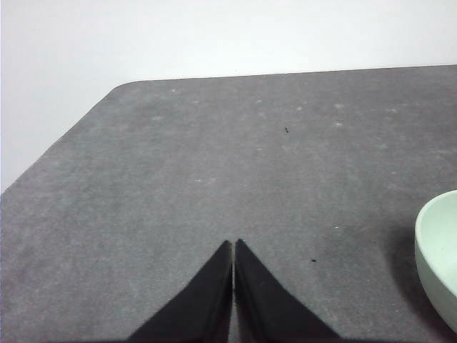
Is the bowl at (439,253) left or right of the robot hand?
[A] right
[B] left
[A] right

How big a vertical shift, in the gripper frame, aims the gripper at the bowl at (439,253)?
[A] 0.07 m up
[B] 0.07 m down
[B] 0.07 m down

